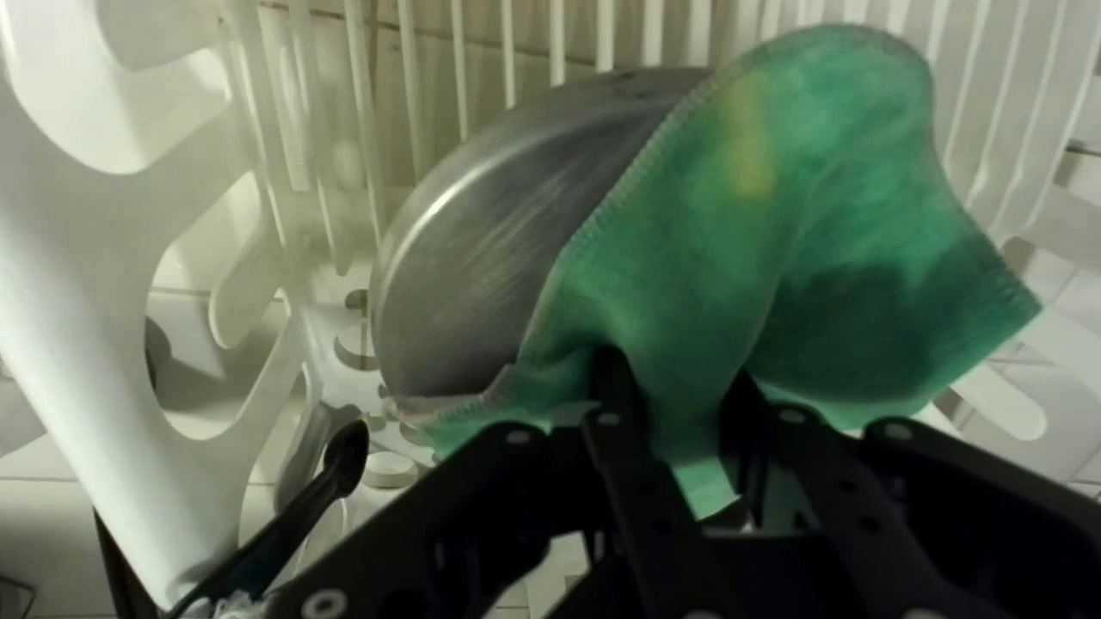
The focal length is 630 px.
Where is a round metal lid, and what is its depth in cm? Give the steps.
Location: (482, 266)
Edges: (386, 386), (598, 75)
Size in pixels = sqrt((598 - 386)**2 + (386 - 75)**2) = 376 px
Real size ~ 10.2 cm
Depth = focal length * real size / size in pixels = 630 * 10.2 / 376 = 17.1 cm
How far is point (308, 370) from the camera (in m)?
0.266
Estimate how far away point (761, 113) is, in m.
0.121
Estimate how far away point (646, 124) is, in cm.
13.6
